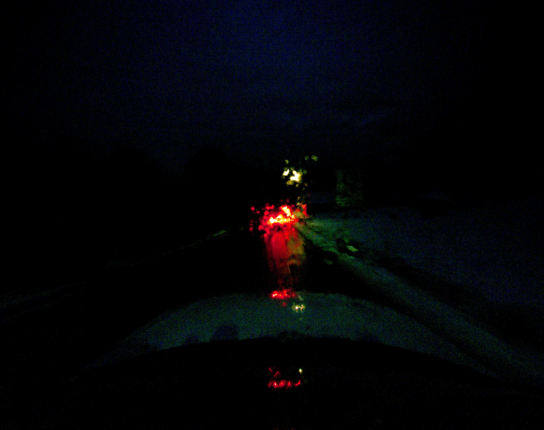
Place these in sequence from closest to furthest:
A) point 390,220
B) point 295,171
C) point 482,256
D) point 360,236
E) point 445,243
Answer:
1. point 482,256
2. point 445,243
3. point 360,236
4. point 390,220
5. point 295,171

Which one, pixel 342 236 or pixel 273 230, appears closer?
pixel 342 236

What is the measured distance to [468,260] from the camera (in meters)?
6.58

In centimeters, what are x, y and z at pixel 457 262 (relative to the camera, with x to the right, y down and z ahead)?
(585, 155, 657)

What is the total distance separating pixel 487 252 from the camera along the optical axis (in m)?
7.21

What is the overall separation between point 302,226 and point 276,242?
11205 mm

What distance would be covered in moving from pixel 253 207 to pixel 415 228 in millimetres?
62251

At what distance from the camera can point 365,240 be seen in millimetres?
11815

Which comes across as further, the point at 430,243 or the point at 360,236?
the point at 360,236

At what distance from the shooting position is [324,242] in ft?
35.1

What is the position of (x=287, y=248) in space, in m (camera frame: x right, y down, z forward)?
(0.54, 1.55, 9.31)

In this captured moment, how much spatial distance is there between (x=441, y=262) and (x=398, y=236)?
220 inches

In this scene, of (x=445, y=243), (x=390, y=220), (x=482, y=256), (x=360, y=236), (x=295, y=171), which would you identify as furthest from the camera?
(x=295, y=171)

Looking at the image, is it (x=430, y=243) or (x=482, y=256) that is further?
(x=430, y=243)

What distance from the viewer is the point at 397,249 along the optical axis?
9.08 meters

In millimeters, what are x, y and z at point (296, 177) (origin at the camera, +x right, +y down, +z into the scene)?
(2659, -4672, 26654)

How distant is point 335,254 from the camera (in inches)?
310

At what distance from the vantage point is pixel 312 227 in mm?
21539

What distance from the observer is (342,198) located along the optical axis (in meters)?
8.27

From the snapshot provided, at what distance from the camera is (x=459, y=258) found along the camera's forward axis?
6891mm

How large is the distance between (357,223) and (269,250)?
50.3ft

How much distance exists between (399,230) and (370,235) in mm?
2669

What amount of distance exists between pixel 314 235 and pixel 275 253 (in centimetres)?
683
